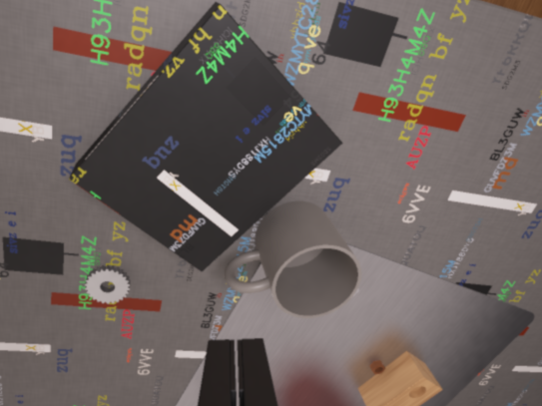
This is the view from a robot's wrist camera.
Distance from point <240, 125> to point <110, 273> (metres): 0.193
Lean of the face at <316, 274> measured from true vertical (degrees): 0
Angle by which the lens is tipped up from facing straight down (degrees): 31
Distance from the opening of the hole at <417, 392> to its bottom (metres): 0.009
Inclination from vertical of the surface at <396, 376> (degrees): 0
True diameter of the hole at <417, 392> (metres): 0.022
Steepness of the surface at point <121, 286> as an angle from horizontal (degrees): 0
